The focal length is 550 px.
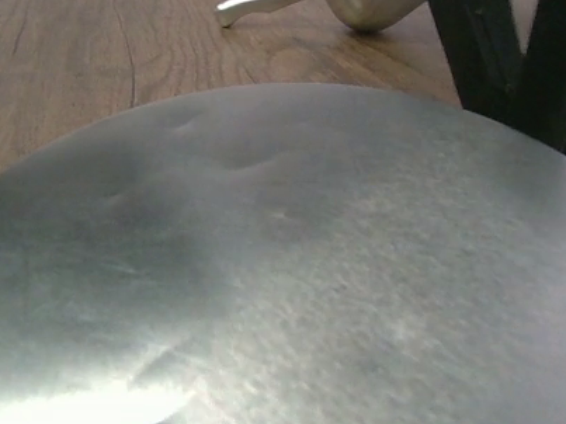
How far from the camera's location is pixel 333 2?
1.081ft

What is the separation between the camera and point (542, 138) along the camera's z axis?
0.088m

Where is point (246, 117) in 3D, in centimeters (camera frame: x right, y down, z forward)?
(-0.5, -1.4, 8.0)

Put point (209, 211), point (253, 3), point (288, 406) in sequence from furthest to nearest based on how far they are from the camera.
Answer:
1. point (253, 3)
2. point (209, 211)
3. point (288, 406)

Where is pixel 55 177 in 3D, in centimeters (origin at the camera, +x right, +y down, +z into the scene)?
(-2.9, -0.4, 7.0)

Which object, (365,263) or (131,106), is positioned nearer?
(365,263)

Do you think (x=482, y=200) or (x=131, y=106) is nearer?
(x=482, y=200)

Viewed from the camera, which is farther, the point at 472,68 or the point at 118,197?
the point at 472,68

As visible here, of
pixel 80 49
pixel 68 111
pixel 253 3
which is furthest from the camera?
pixel 253 3

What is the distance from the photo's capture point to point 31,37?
0.336m

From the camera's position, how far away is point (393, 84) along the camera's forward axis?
0.903ft

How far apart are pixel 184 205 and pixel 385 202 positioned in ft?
0.077

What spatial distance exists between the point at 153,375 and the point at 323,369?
0.014 m

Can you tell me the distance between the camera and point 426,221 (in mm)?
61

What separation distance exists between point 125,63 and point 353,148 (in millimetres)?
254

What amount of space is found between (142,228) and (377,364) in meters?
0.031

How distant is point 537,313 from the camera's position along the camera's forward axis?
0.166ft

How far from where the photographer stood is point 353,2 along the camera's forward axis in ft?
1.052

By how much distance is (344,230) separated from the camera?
0.198 feet

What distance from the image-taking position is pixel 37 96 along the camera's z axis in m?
0.261

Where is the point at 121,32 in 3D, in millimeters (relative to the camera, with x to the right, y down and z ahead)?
(-101, -112, 342)

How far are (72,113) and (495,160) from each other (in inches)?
8.59
